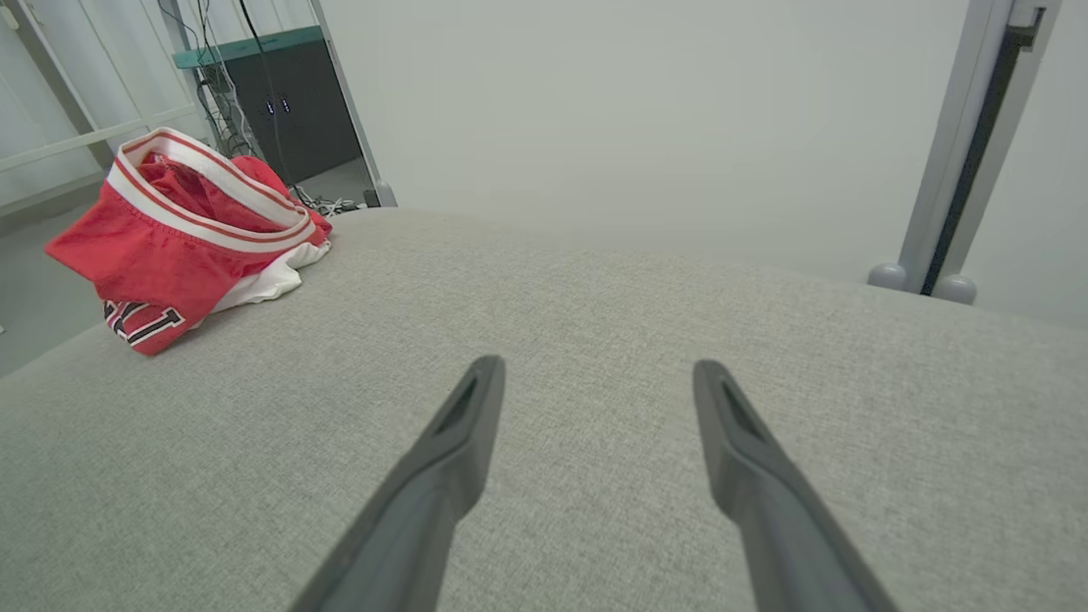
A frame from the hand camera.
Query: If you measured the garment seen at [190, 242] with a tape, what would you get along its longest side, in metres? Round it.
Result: approximately 0.17 metres
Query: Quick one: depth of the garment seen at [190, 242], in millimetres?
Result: approximately 322 millimetres
